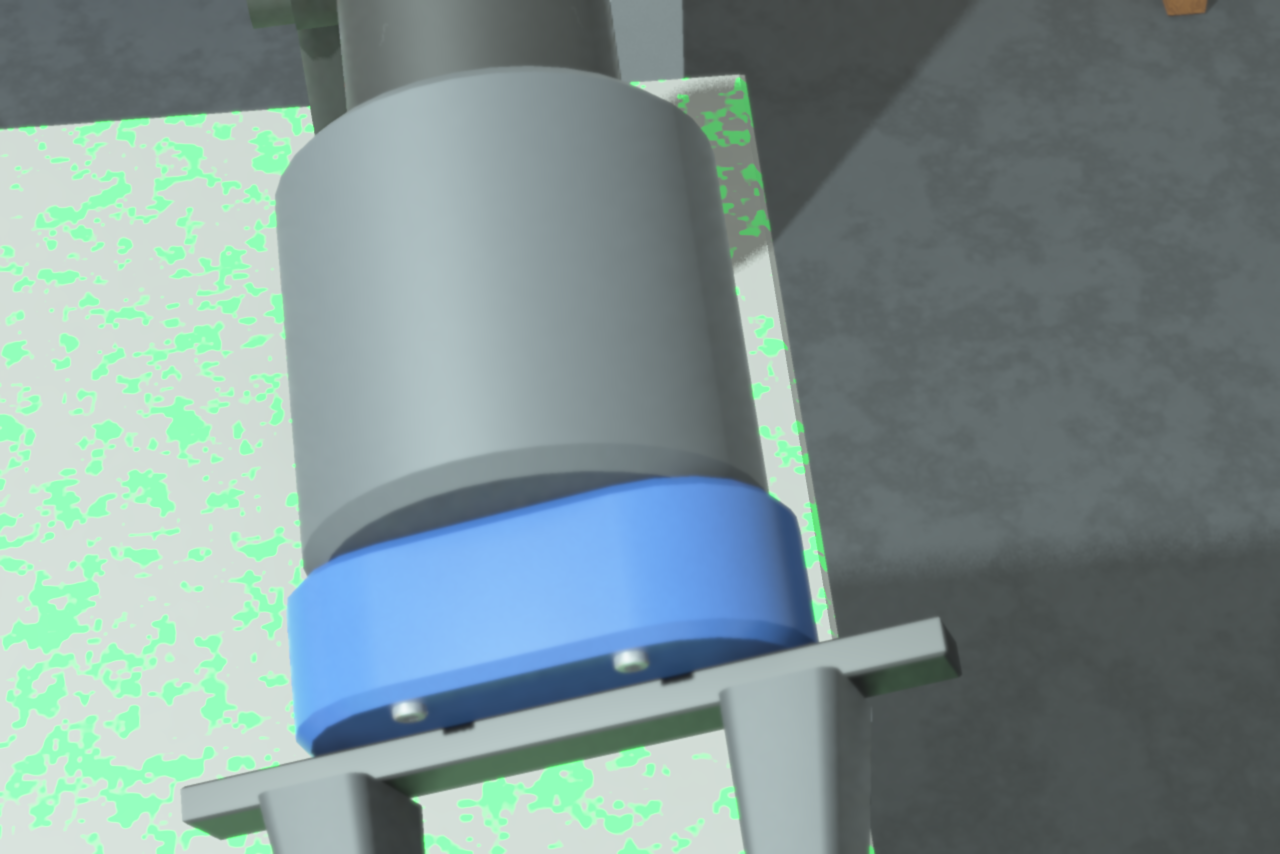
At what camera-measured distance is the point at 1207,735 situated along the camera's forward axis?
161.9 cm

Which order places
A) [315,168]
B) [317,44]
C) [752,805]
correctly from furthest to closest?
1. [317,44]
2. [315,168]
3. [752,805]

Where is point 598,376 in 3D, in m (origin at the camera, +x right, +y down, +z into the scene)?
(-0.006, -0.007, 0.361)

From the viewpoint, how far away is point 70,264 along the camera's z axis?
764mm

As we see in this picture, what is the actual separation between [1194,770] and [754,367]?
3.149 ft

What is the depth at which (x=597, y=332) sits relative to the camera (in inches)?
14.34

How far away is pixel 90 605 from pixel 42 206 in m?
0.16

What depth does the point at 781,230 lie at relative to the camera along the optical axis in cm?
194.4

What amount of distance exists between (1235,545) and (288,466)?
3.731ft

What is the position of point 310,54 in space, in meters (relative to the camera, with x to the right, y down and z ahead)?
(-0.081, -0.091, 0.617)

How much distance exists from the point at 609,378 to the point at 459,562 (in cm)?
3.4

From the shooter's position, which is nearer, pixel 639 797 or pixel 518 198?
pixel 518 198

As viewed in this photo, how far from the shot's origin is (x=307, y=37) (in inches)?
24.13

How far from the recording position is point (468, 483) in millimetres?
357

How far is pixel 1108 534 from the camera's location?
5.684ft

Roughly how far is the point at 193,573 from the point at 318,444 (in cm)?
31.9

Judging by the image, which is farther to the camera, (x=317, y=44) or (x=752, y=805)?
(x=317, y=44)

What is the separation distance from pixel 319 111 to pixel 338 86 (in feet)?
0.05

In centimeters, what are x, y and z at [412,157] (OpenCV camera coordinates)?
(-3.4, -4.0, 37.6)

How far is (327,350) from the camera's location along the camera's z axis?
1.233 ft

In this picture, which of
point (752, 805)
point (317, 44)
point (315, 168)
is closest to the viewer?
point (752, 805)

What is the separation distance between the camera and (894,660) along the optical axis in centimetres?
35.6
